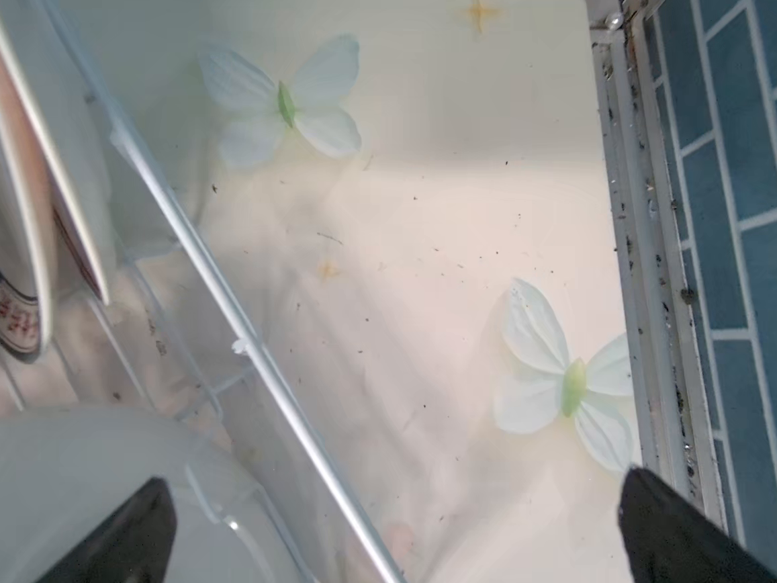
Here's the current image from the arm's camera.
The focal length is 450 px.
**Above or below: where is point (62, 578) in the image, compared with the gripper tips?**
In the image, point (62, 578) is below the gripper tips.

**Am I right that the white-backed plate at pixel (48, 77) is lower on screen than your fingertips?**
No.

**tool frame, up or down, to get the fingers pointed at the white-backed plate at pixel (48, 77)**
In the end effector's frame, the vertical direction toward the white-backed plate at pixel (48, 77) is up.

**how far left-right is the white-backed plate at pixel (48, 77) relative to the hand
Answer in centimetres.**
Roughly 10.2 centimetres left for the white-backed plate at pixel (48, 77).

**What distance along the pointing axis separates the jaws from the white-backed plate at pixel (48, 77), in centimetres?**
Approximately 8.2 centimetres.

